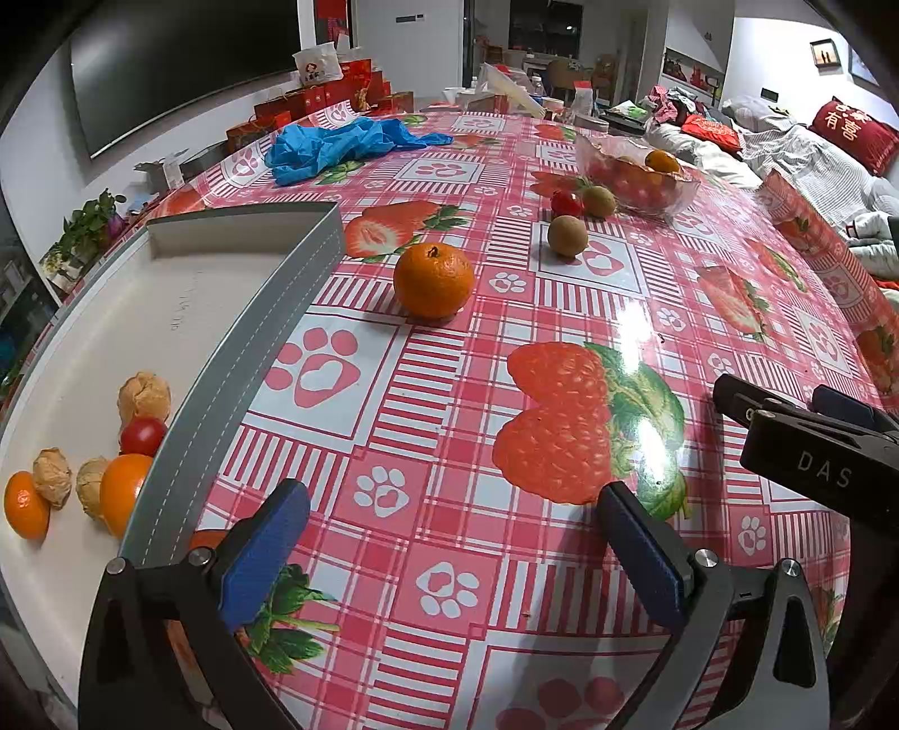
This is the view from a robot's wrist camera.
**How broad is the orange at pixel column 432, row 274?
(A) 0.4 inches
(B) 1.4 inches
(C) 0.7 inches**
(B) 1.4 inches

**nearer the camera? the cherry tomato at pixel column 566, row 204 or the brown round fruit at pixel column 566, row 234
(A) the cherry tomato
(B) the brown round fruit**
(B) the brown round fruit

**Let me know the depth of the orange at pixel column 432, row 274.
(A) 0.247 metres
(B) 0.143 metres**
(B) 0.143 metres

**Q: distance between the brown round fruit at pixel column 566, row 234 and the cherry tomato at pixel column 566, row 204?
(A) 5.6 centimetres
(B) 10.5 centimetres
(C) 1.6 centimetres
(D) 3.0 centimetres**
(A) 5.6 centimetres

